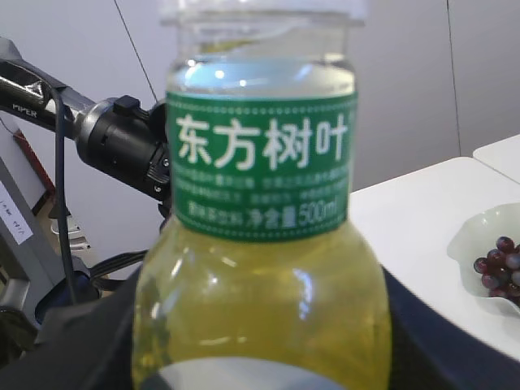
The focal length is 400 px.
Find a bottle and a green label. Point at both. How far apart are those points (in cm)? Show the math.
Bottle: pixel (262, 290), depth ≈ 7.4 cm
Green label: pixel (261, 168), depth ≈ 7.1 cm
Offset in the image plane ≈ 2.2 cm
Depth offset = 7.4 - 7.1 = 0.3 cm
Distance = √(offset in the image plane² + depth offset²) = √(2.2² + 0.3²) = 2.2 cm
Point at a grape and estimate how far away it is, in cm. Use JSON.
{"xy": [504, 243], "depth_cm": 48.2}
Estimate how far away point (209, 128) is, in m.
0.071
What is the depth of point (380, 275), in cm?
10.0
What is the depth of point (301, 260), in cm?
7.7
